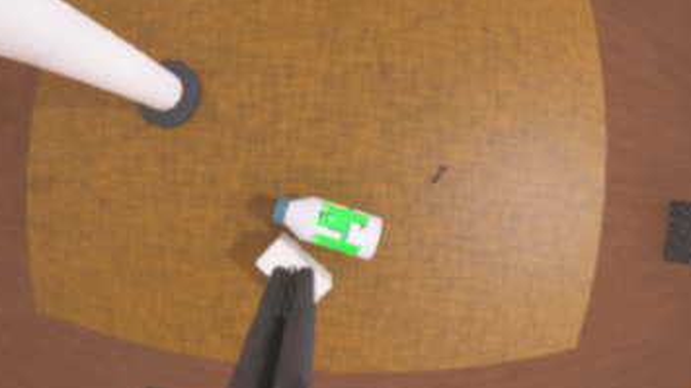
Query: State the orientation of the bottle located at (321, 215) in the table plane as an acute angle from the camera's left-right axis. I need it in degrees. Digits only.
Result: 18
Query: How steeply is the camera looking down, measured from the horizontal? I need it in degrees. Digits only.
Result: 85
